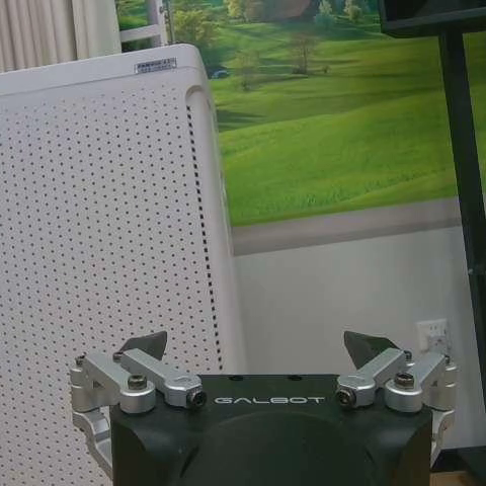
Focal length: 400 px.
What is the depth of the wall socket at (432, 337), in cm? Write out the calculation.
Real size ≈ 7.9 cm
Endpoints: (418, 340), (447, 336)
Apparent size = √((447 - 418)² + (340 - 336)²) = 29 px
Distance = focal length × real size / apparent size = 400 × 7.9 / 29 = 109.0 cm
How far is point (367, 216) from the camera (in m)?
1.139
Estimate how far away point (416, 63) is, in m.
1.122
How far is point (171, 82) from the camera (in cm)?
65.1
